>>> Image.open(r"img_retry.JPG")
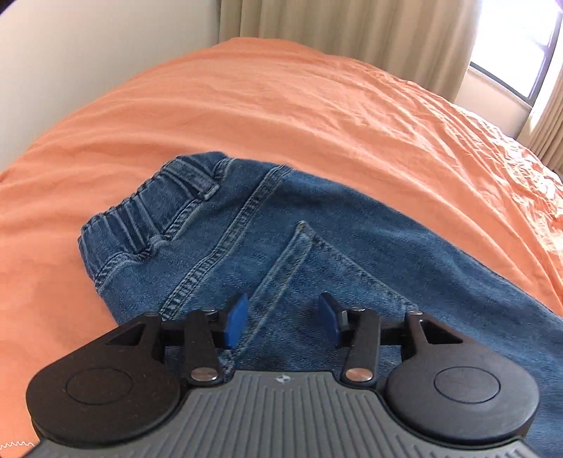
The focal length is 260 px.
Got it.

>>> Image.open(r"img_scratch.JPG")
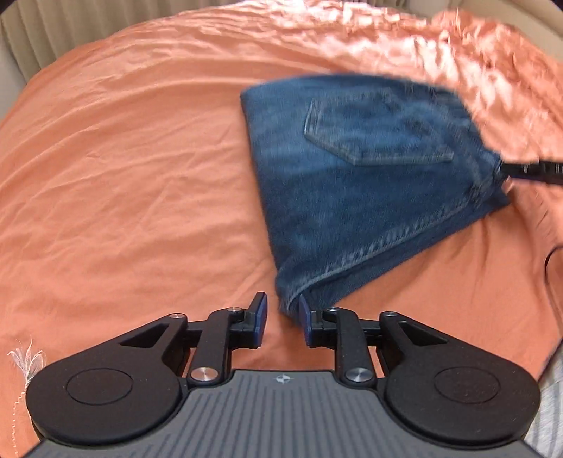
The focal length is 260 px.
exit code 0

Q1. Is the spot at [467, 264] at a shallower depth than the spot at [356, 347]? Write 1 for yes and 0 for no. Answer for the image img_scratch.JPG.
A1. 0

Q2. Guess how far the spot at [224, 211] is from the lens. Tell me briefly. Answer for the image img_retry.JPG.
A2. 7.5 inches from the camera.

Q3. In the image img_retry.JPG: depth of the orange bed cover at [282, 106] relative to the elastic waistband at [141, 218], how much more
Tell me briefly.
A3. About 7.0 inches.

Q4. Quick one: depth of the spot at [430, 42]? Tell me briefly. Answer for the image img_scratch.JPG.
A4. It's roughly 21.1 inches from the lens.

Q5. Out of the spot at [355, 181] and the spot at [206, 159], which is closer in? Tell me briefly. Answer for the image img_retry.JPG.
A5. The spot at [206, 159] is nearer.

